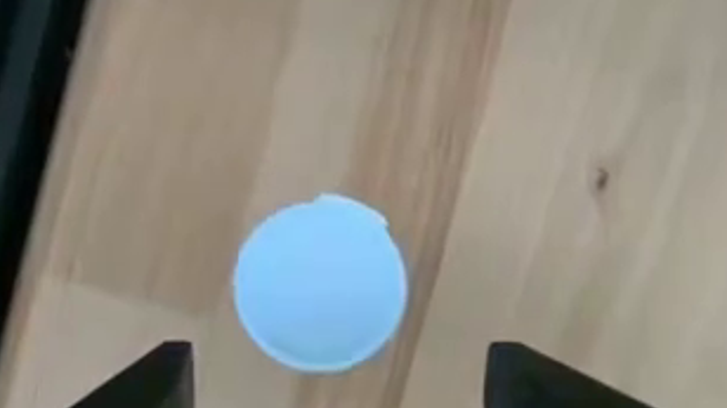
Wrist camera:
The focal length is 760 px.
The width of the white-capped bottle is 0.026 metres.
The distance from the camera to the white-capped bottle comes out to 0.114 metres.
